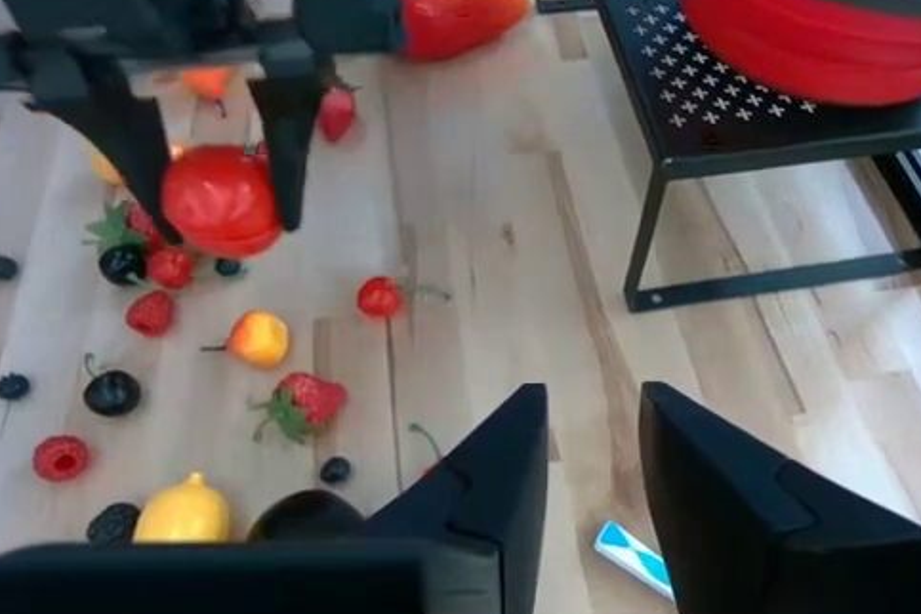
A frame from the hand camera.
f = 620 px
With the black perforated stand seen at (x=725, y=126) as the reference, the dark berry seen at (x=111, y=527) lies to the left in the picture.
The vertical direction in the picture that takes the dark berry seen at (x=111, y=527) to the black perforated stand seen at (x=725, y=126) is up.
